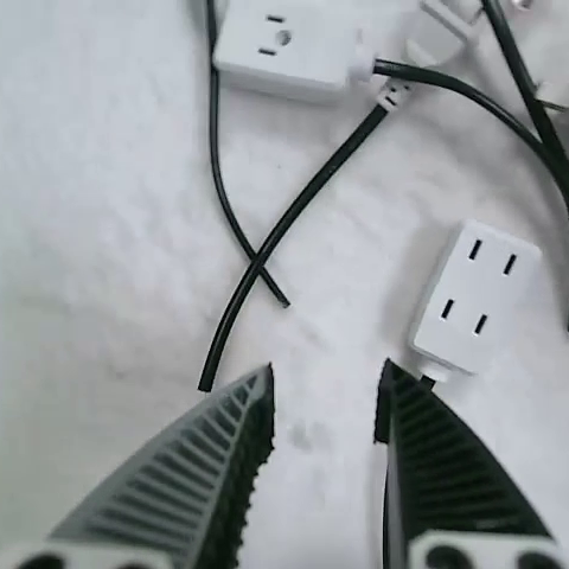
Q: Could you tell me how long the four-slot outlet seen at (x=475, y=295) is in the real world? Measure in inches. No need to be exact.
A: 2 in
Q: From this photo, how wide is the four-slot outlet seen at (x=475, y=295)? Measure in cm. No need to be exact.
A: 3 cm
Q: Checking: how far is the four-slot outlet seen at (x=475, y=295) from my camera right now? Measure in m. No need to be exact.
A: 0.19 m
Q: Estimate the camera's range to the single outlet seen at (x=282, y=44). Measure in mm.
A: 190 mm
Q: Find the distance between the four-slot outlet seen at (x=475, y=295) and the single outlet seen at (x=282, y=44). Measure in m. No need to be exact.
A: 0.11 m
